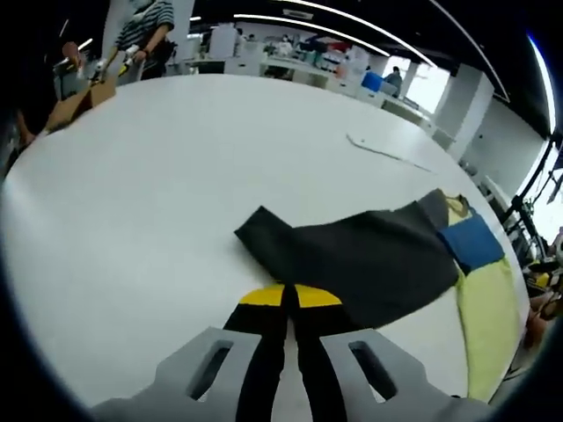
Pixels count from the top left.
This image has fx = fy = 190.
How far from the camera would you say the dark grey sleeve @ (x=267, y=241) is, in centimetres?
15.5 cm
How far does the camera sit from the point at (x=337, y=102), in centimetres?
58.6 cm
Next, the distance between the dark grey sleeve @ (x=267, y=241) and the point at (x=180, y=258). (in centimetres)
8.2 cm
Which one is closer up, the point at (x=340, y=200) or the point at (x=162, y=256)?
the point at (x=162, y=256)
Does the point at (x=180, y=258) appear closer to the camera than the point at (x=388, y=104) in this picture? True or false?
true
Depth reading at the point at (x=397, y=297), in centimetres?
14.3 cm
